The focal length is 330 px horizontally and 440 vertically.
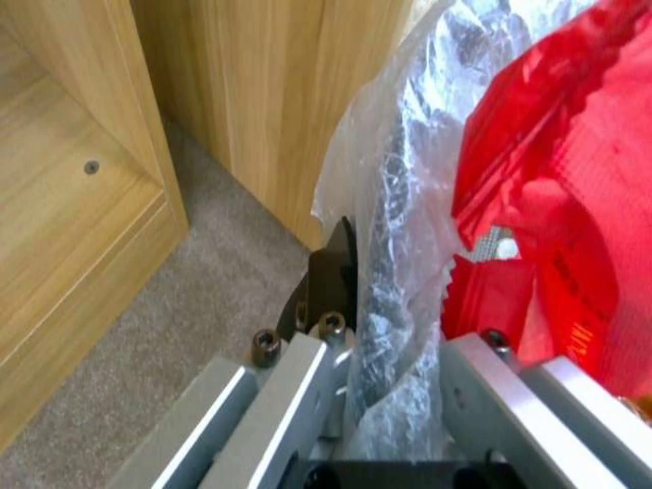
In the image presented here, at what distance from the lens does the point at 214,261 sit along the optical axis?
1.421ft

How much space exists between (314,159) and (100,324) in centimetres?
27.5

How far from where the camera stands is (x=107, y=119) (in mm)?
340

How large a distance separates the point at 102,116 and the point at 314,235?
25.7 cm

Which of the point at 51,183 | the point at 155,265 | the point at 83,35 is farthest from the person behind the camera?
the point at 155,265

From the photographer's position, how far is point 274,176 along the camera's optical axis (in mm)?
412

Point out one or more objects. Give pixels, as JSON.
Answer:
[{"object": "red wrapper", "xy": [564, 170]}]

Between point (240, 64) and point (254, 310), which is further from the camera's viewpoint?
point (254, 310)

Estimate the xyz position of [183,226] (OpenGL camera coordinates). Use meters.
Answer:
(-0.179, 0.020, -0.421)

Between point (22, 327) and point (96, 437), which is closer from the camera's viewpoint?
point (22, 327)

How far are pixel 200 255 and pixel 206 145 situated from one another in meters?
0.125

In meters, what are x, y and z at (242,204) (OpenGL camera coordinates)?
(-0.116, 0.046, -0.469)

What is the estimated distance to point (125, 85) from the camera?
0.267 meters

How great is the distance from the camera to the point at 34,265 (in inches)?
12.01

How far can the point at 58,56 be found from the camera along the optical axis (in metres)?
0.325

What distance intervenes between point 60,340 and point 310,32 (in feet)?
1.059

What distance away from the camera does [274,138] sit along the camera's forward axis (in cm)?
37.0

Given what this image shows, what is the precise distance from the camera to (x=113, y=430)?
0.349 metres
